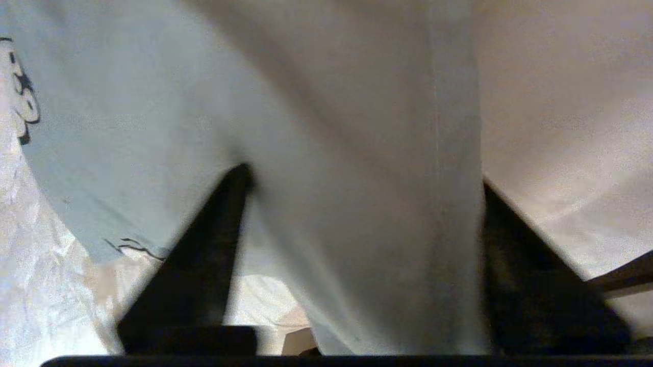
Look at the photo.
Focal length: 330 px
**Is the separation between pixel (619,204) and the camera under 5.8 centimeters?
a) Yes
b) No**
b) No

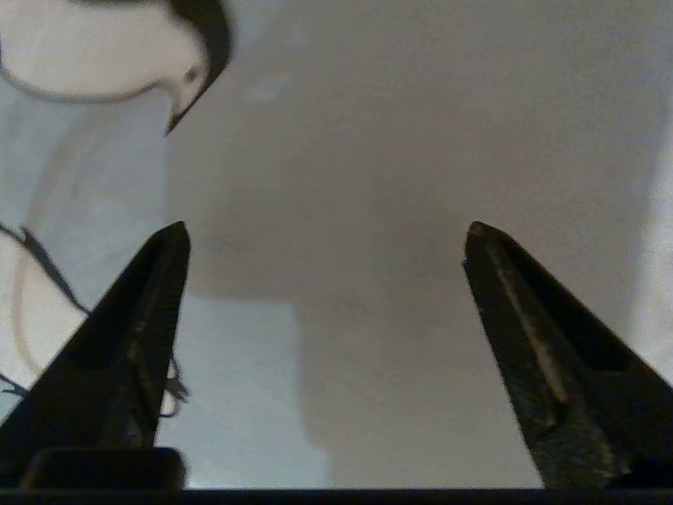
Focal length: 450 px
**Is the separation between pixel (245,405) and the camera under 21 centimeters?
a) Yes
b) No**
b) No

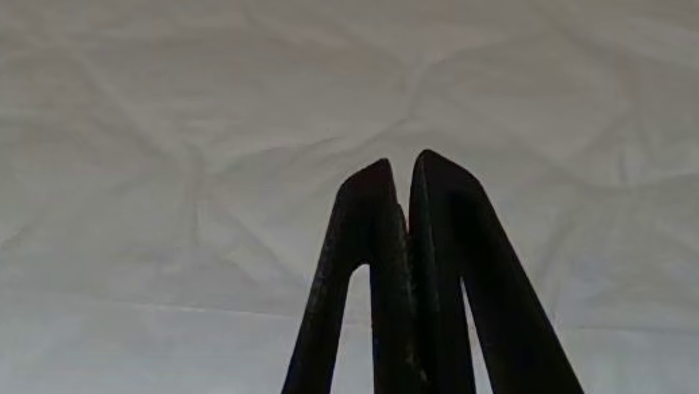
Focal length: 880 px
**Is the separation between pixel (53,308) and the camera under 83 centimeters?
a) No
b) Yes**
b) Yes

